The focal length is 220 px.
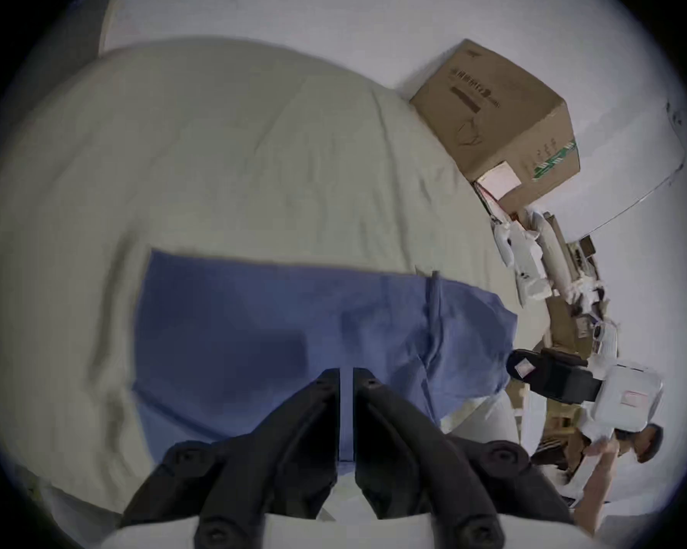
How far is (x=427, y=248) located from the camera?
0.970 ft

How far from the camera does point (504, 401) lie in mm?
284

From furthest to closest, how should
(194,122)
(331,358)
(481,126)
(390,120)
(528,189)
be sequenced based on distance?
(528,189) → (481,126) → (390,120) → (194,122) → (331,358)

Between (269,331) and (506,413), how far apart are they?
1.380 feet

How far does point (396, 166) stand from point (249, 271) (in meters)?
0.325

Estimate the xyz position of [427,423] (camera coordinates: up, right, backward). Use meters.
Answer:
(-0.051, 0.029, -0.060)

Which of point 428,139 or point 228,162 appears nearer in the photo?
point 228,162

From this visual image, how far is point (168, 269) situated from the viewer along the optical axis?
0.127 meters

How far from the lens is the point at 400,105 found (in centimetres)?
66.6

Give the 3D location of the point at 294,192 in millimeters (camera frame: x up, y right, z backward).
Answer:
(86, -51, -216)

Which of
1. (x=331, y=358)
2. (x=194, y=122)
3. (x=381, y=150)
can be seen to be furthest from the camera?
(x=381, y=150)

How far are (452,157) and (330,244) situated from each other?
73.0 centimetres

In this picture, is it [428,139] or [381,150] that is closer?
[381,150]

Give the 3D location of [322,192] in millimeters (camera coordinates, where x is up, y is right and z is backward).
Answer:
(93, -24, -236)

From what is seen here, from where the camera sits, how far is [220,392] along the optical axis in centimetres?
11.4

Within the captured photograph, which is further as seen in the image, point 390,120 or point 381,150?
point 390,120

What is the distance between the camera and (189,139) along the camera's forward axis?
177mm

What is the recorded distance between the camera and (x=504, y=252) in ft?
1.699

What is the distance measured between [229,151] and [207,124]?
0.068 metres

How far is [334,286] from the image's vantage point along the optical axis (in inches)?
7.49

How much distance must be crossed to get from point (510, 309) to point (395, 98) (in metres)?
0.889

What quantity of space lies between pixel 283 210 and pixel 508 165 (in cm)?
80.9

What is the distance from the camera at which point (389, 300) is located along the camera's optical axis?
0.213 metres
